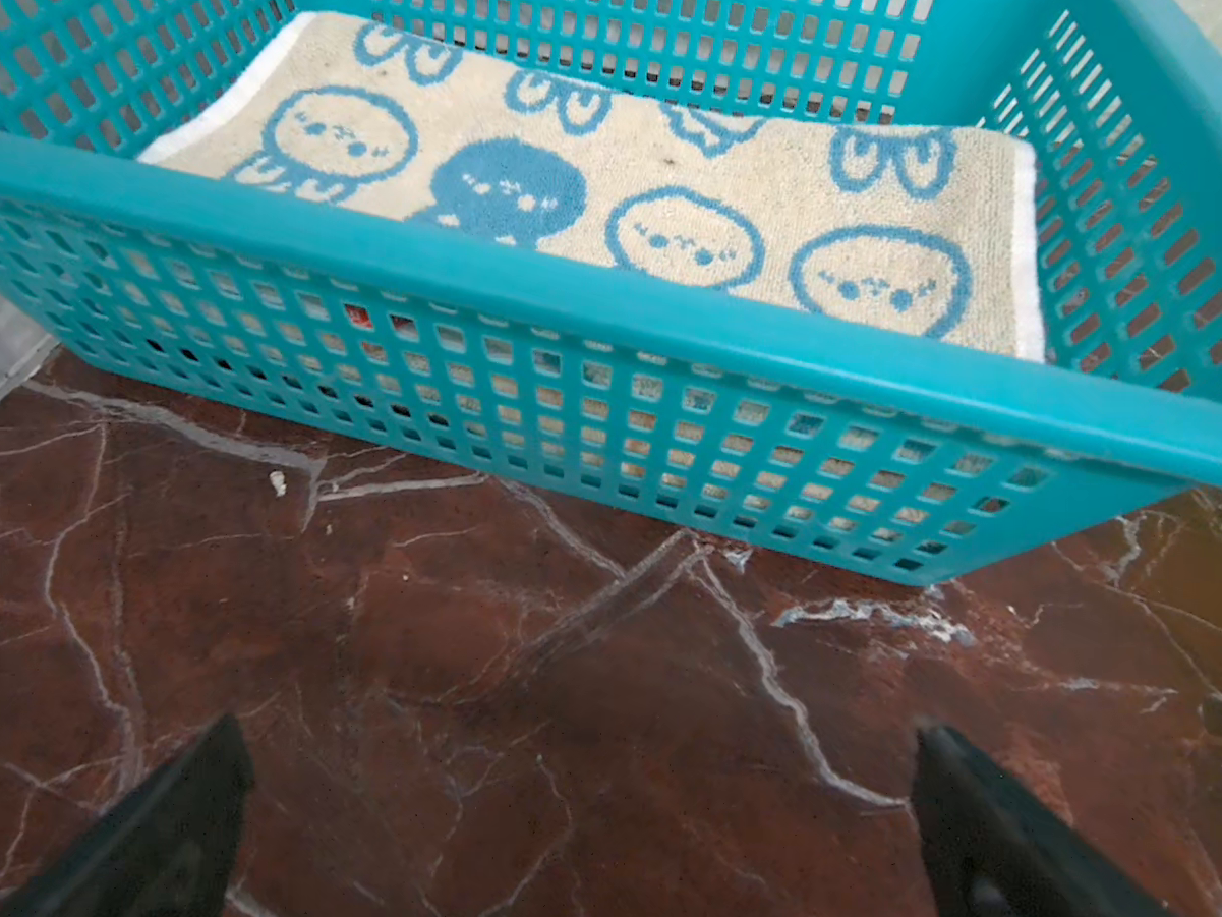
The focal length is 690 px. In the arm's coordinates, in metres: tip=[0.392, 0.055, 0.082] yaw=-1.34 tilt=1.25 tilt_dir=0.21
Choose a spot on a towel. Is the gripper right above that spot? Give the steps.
Towel: at (876, 224)
Spot straight below the gripper: (555, 891)
Error right in the image ≈ 0.096 m
Error up in the image ≈ 0.152 m
Image right, in the arm's axes = (cos(yaw), sin(yaw)) = (cos(-1.34), sin(-1.34)) = (0.229, -0.973)
Image up, in the arm's axes = (-sin(yaw), cos(yaw)) = (0.973, 0.229)
Move = error right * image right + error up * image up = 0.096 * (0.229, -0.973) + 0.152 * (0.973, 0.229) = (0.170, -0.059) m
New position = tip + move = (0.392, 0.055) + (0.170, -0.059) = (0.562, -0.004) m
Length of the move = sqrt(0.170^2 + (-0.059)^2) = 0.180 m
Lined up (within 0.02 m)? 0.180 >= 0.02, so no
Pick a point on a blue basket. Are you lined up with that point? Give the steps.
Blue basket: at (1, 42)
Spot straight below the gripper: (555, 891)
Error right in the image ≈ -0.169 m
Error up in the image ≈ 0.178 m
Image right, in the arm's axes = (cos(yaw), sin(yaw)) = (cos(-1.34), sin(-1.34)) = (0.229, -0.973)
Image up, in the arm's axes = (-sin(yaw), cos(yaw)) = (0.973, 0.229)
Move = error right * image right + error up * image up = -0.169 * (0.229, -0.973) + 0.178 * (0.973, 0.229) = (0.134, 0.205) m
New position = tip + move = (0.392, 0.055) + (0.134, 0.205) = (0.526, 0.260) m
Length of the move = sqrt(0.134^2 + 0.205^2) = 0.245 m
Lined up (within 0.02 m)? 0.245 >= 0.02, so no
